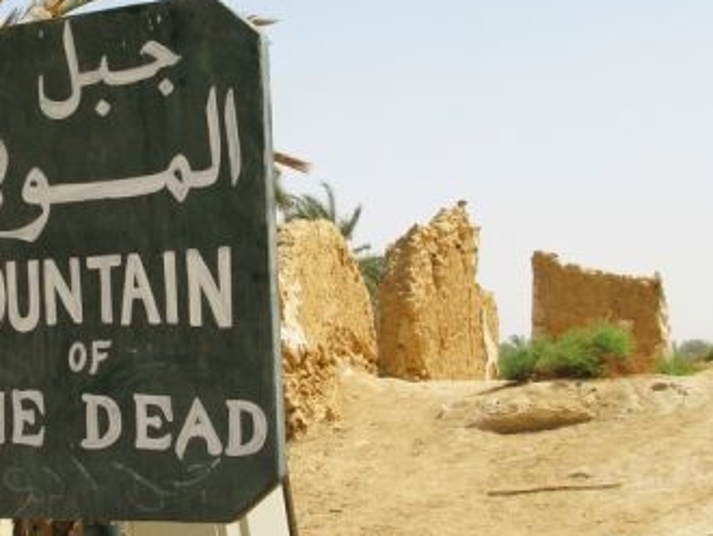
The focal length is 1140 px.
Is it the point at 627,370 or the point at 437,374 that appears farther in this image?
the point at 437,374

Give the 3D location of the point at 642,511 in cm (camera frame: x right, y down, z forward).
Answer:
(249, 213, 1032)

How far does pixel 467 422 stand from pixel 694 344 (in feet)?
203

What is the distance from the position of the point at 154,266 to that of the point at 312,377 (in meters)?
11.8

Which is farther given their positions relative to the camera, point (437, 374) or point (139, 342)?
point (437, 374)

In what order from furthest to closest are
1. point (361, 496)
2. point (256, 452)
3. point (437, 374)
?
1. point (437, 374)
2. point (361, 496)
3. point (256, 452)

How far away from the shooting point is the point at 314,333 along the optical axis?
1381cm

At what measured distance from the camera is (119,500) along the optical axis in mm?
1828

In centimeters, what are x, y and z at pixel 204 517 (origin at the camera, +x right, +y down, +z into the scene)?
(-24, 39, 178)

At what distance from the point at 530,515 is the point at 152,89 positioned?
368 inches

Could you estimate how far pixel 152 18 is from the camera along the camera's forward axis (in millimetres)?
1839

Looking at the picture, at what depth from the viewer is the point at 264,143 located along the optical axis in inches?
71.2

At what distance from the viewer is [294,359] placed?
1312 cm

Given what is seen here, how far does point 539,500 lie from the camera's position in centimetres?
1098

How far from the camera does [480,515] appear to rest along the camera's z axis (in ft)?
35.4

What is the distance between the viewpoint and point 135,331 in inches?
72.1

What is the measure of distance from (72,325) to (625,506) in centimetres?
933

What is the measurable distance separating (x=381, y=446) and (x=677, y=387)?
3.34 m

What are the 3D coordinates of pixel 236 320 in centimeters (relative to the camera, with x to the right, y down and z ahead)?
(-19, 8, 179)

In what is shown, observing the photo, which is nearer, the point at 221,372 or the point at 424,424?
the point at 221,372

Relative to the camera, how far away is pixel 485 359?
66.9 ft

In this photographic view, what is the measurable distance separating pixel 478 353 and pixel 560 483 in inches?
322

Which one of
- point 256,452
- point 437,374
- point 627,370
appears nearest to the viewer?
point 256,452
